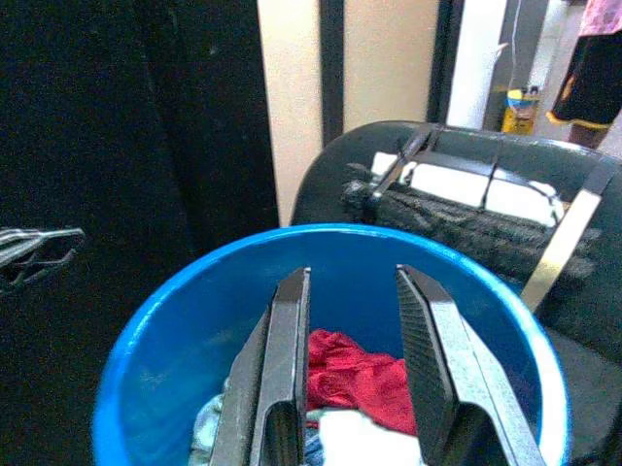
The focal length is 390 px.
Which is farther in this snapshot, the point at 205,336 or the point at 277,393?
the point at 205,336

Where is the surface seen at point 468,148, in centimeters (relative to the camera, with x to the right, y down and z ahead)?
(17.0, -8.6, 42.3)

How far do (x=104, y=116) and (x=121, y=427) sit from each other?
258mm

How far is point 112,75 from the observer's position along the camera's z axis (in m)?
0.342

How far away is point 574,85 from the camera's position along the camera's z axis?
1007 mm

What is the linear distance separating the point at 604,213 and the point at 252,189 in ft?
1.218

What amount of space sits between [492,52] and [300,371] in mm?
1170

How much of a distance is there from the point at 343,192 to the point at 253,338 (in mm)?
352

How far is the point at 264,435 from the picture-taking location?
0.218 feet

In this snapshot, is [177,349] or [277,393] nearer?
[277,393]

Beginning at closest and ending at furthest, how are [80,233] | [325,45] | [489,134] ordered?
[80,233] < [489,134] < [325,45]

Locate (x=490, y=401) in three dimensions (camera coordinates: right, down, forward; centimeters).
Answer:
(3.0, 2.9, 6.5)

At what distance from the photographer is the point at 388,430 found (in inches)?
14.11

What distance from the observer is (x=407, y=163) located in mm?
426

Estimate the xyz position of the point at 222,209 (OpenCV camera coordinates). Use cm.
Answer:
(-11.0, -2.3, 48.0)

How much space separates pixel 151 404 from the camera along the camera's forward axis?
1.004ft

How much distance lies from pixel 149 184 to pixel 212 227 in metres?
0.104

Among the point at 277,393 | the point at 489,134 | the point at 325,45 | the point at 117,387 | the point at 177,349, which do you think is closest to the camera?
the point at 277,393

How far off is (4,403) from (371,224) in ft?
1.375

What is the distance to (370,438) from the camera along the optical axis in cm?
35.5

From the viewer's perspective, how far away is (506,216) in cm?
36.0

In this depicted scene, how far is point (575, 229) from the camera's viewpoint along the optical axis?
326 mm

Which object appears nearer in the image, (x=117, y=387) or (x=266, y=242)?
(x=117, y=387)
